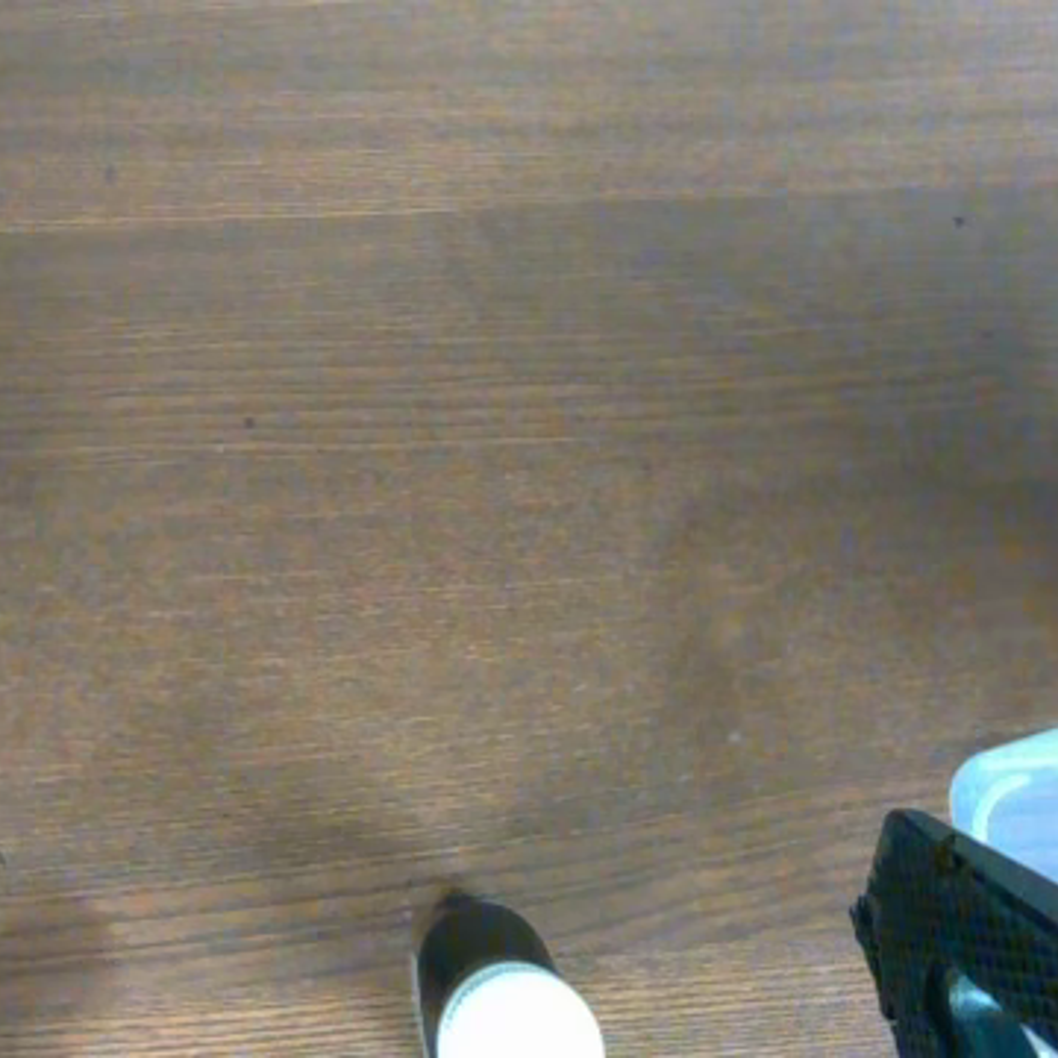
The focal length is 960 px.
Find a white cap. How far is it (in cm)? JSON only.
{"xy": [518, 1015], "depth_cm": 17.7}
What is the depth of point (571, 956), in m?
0.28
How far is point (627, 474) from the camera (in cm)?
34.2
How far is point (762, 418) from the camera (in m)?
0.35
